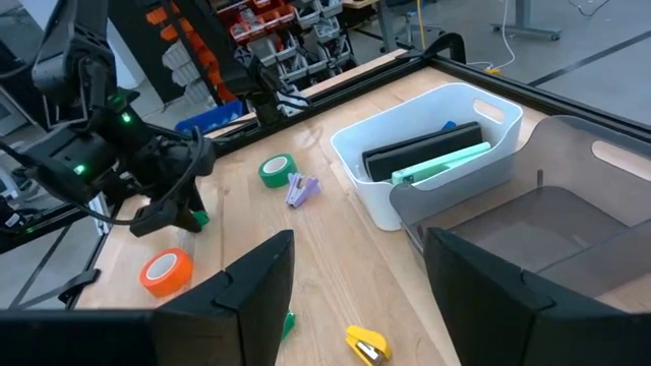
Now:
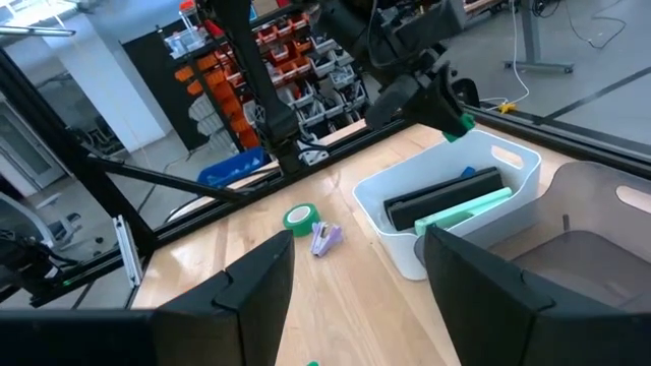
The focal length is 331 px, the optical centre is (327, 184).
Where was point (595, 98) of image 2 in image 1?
[578, 67]
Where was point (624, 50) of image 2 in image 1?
[611, 19]
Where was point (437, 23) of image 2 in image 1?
moved
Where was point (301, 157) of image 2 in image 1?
[280, 107]
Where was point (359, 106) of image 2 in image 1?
[343, 62]
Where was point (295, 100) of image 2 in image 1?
[277, 52]
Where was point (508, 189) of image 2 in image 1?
[486, 144]
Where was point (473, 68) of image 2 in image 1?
[462, 29]
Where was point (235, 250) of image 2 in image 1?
[209, 201]
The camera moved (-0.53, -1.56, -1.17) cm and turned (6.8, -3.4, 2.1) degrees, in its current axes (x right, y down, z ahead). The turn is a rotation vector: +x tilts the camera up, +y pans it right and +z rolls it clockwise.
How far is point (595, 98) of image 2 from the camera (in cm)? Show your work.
Same point in image 1: (578, 67)
Lens distortion: small
Without the rotation = (578, 67) rotated by (-6.8, 3.4, -2.1) degrees = (596, 96)
Parallax in y = 96 − 98 = -2 px, too small to triangulate
Estimated depth ≈ 213.3 cm
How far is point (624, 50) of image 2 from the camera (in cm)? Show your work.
Same point in image 1: (611, 19)
Lens distortion: small
Without the rotation = (611, 19) rotated by (-6.8, 3.4, -2.1) degrees = (625, 48)
Parallax in y = 48 − 50 = -2 px, too small to triangulate
Estimated depth ≈ 249.1 cm
